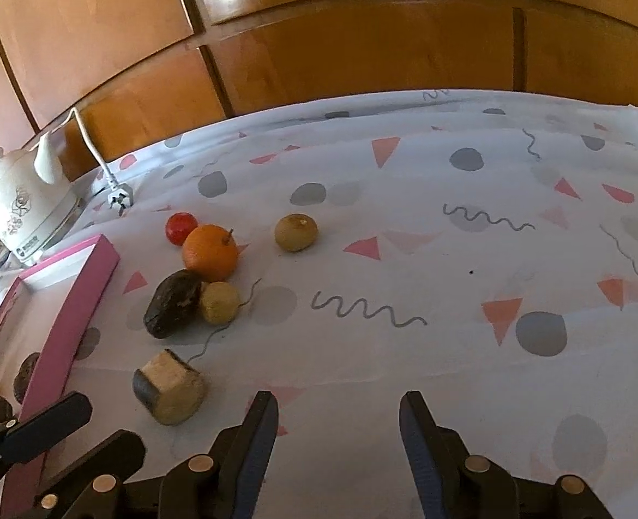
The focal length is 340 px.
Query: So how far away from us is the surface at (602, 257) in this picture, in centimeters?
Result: 16.7 centimetres.
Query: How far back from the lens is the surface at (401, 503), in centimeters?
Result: 10.3 centimetres.
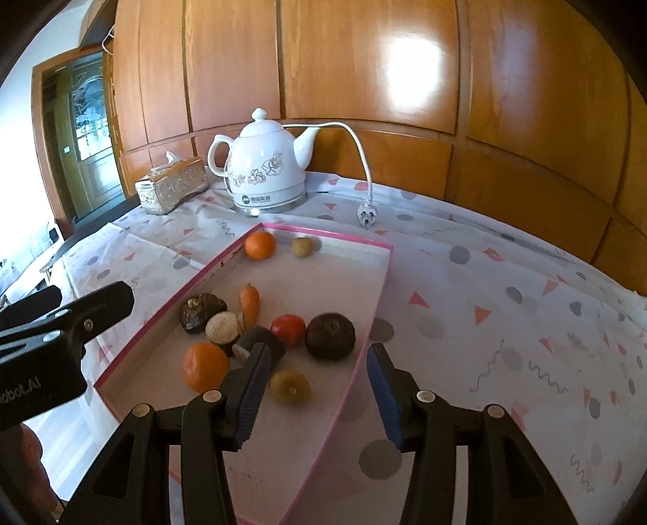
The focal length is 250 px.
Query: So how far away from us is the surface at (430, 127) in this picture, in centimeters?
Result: 35.6 centimetres.
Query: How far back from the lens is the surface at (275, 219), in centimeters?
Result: 38.7 centimetres.
